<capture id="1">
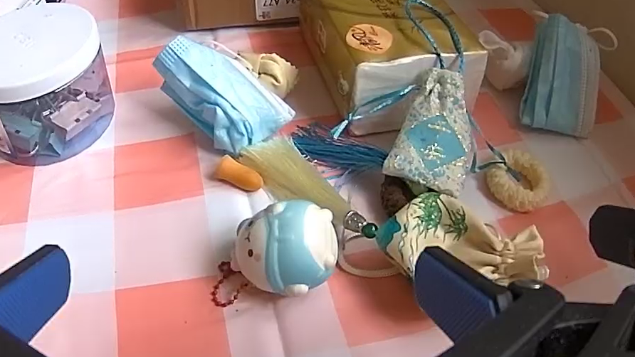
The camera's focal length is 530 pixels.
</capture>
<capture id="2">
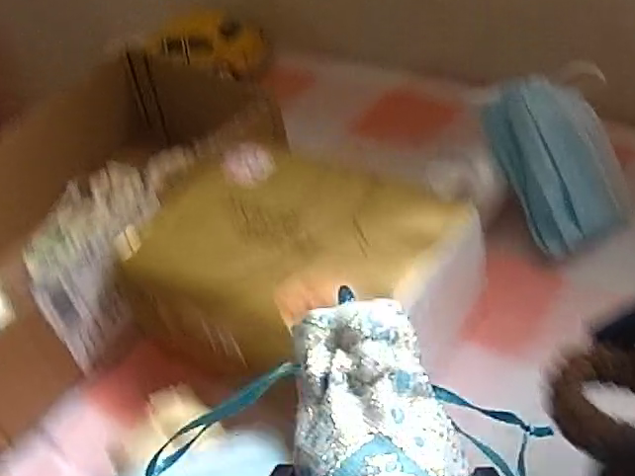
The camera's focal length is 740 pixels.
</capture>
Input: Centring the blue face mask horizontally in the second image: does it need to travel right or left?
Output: left
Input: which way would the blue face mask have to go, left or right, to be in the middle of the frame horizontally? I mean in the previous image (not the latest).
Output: right
